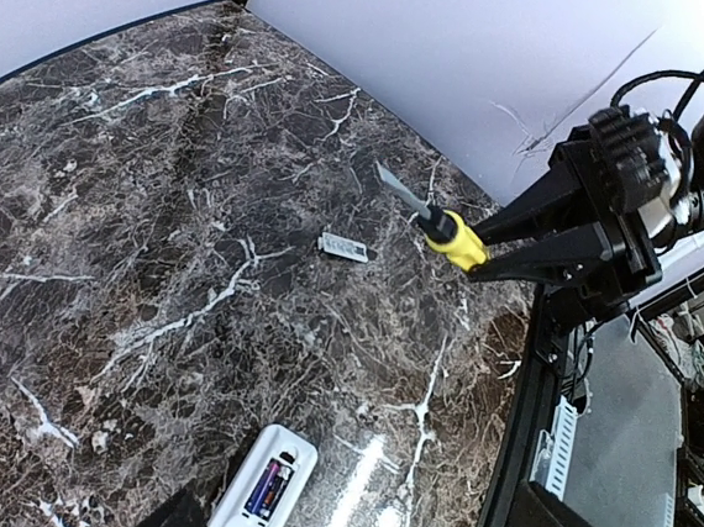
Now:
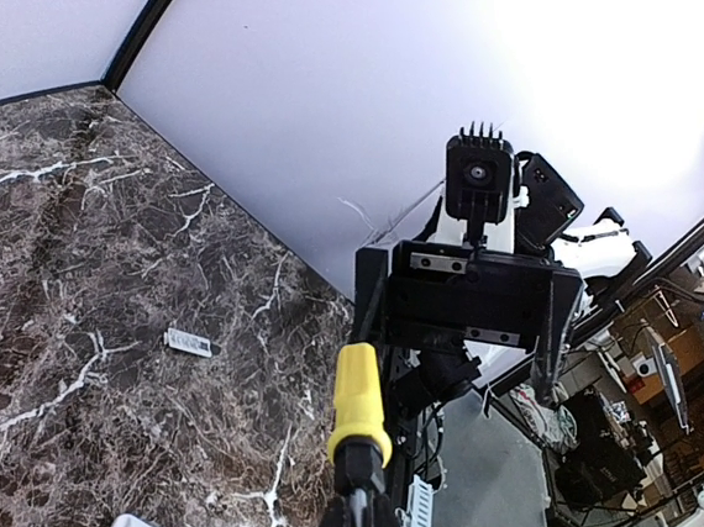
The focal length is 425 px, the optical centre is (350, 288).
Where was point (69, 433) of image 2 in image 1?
[219, 342]
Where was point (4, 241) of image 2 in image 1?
[144, 155]
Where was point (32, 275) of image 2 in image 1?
[177, 186]
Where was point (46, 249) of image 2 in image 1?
[189, 160]
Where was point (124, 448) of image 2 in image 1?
[275, 356]
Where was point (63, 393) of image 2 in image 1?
[213, 301]
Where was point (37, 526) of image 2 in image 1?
[181, 437]
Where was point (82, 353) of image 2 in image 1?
[232, 260]
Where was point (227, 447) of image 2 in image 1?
[382, 356]
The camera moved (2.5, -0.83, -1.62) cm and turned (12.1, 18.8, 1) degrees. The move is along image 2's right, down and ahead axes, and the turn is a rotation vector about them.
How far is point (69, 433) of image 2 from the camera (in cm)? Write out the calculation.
Match in image 1: (219, 342)
Lens distortion: too large to triangulate
Estimated depth ≈ 28.5 cm
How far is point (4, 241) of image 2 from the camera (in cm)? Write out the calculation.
Match in image 1: (144, 155)
Lens distortion: too large to triangulate
Estimated depth ≈ 33.0 cm
